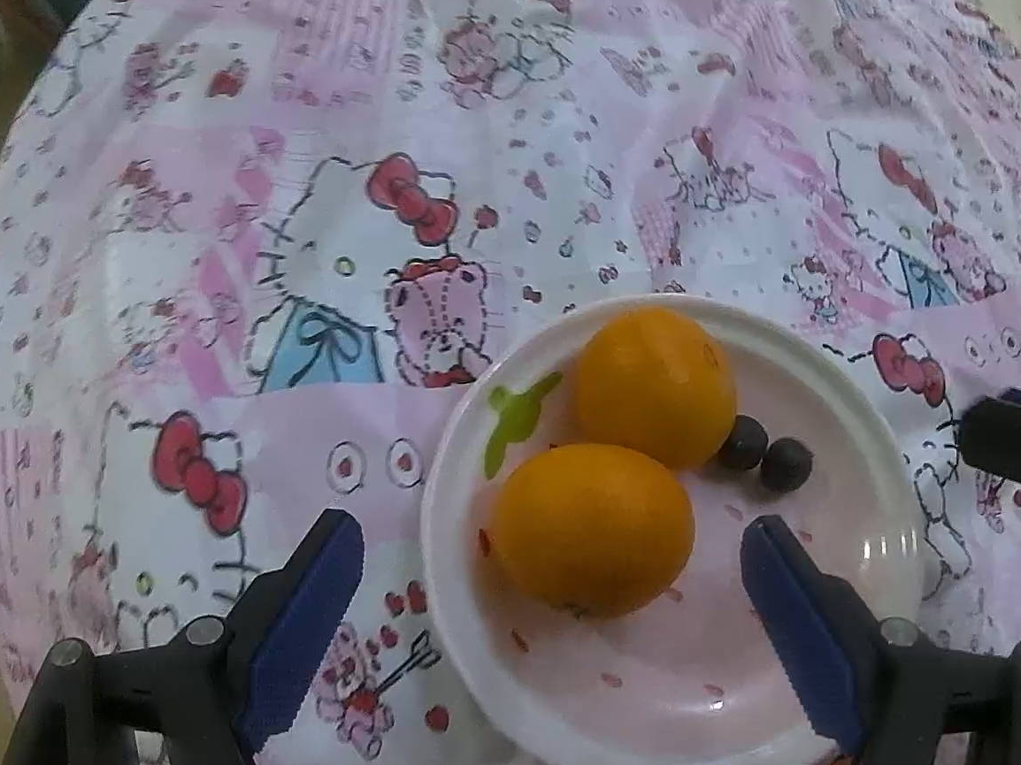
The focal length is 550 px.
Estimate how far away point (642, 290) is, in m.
0.241
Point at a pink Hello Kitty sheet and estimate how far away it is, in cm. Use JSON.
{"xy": [406, 111], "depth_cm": 27.8}
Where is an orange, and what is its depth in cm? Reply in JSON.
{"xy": [593, 526], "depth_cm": 14.9}
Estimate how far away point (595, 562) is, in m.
0.149
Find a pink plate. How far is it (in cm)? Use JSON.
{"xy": [667, 702], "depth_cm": 17.0}
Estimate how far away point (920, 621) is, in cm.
18.5
